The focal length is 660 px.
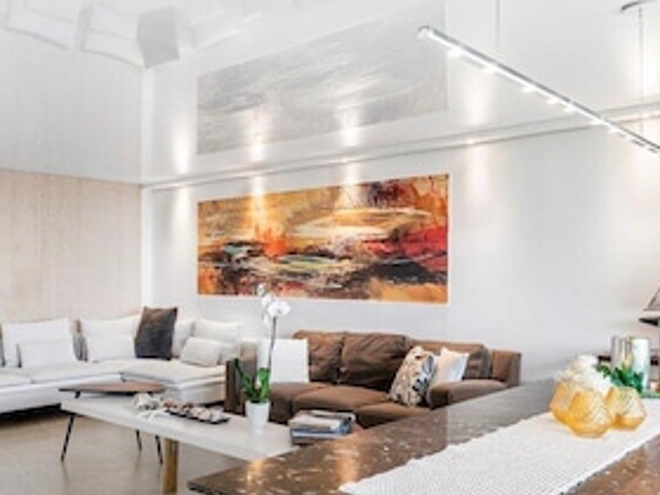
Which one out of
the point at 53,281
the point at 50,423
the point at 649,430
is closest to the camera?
the point at 649,430

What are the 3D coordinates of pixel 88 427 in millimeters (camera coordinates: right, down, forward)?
(-2111, 1580, 5526)

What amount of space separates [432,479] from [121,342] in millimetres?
5778

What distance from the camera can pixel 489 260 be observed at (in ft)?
16.3

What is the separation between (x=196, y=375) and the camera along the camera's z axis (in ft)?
19.4

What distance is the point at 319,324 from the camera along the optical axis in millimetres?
5946

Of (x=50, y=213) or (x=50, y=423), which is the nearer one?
(x=50, y=423)

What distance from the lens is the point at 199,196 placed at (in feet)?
23.2

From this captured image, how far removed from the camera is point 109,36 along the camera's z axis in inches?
219

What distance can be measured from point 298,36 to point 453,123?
1.44 m

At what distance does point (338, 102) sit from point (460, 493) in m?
4.31

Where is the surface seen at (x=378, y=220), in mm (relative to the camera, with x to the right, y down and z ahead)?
(396, -212, 5588)

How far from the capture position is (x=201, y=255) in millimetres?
7044

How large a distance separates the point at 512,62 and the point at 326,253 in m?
2.28

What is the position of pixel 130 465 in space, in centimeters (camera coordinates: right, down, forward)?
(-139, 152, 441)

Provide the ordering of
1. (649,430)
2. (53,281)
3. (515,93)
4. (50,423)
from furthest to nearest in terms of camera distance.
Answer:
(53,281) → (50,423) → (515,93) → (649,430)

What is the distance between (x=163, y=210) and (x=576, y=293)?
4.71 meters

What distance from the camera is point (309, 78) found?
215 inches

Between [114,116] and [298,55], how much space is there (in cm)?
228

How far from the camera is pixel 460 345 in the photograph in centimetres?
482

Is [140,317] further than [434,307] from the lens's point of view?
Yes

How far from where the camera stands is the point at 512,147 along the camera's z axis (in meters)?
4.90
